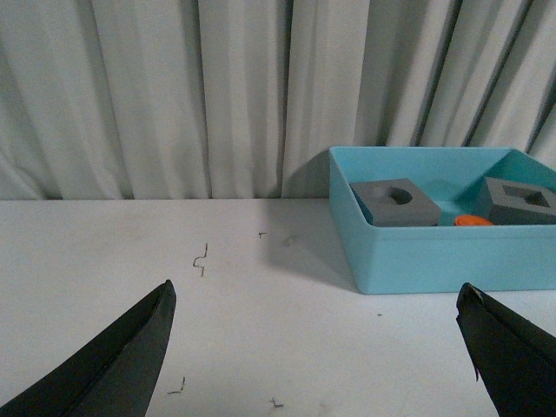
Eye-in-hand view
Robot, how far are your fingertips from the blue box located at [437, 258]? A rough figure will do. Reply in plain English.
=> Straight-line range from the fingertips to the blue box: 33 cm.
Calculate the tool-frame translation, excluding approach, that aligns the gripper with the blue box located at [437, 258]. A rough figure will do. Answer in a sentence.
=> It's 17 cm to the right and 17 cm down in the gripper's frame.
